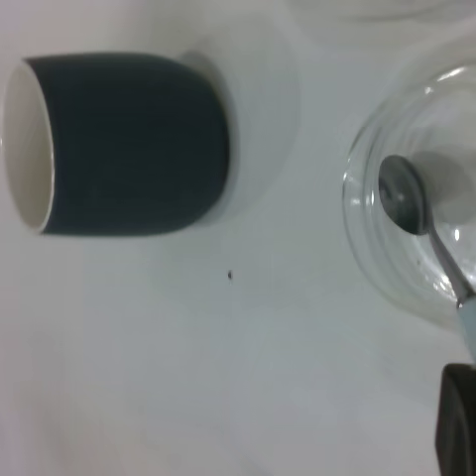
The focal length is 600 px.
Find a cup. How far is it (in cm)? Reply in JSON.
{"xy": [116, 143], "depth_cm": 26.2}
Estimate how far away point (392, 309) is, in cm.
23.1
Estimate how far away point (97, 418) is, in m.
0.492
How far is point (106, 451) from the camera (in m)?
0.484
